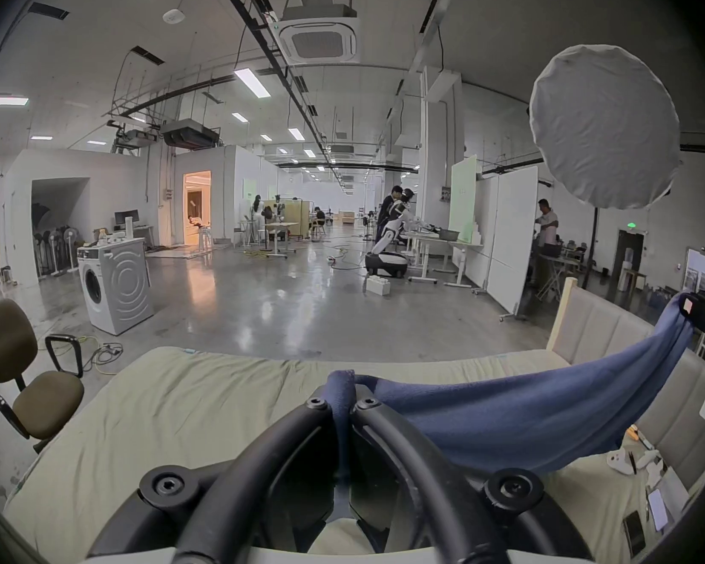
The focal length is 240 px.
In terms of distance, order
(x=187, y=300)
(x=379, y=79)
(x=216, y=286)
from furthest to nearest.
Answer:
(x=379, y=79)
(x=216, y=286)
(x=187, y=300)

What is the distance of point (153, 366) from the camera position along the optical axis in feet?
2.354

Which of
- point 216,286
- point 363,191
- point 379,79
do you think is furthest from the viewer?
point 363,191

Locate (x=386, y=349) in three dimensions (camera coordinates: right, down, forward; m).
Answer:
(0.279, 0.544, 1.911)

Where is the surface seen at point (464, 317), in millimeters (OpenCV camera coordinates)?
(1269, 399, 2539)

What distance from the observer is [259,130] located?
6.103 m

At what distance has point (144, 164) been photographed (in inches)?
183.86

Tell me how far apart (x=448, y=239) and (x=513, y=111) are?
555.3 cm

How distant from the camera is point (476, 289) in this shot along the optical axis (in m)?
3.374

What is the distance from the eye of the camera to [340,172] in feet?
21.791

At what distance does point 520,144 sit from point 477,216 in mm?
5215

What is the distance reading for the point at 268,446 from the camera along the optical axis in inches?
2.44

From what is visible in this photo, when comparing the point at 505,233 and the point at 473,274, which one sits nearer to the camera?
the point at 505,233

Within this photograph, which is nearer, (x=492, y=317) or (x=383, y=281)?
(x=492, y=317)

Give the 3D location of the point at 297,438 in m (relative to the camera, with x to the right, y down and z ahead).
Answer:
(-0.018, 0.052, 0.068)

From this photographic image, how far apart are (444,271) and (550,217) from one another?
88.04 inches

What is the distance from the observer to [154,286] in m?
2.872

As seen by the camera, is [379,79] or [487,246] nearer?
[487,246]

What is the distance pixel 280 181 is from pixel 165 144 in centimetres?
382.5

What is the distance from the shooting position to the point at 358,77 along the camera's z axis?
4760 mm

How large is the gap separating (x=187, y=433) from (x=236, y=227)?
643.2 cm

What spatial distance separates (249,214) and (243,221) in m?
0.447

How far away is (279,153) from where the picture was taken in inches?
265.82
